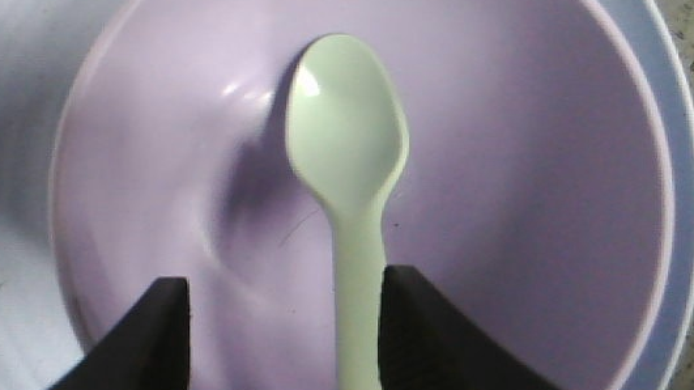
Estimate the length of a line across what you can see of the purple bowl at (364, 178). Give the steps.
True span: about 13.9 cm
Endpoints: (60, 269), (651, 93)
Span in the image = sqrt((651 - 60)^2 + (269 - 93)^2) = 617 px
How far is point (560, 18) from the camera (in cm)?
15.9
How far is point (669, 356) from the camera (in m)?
0.17
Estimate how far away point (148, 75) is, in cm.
15.3
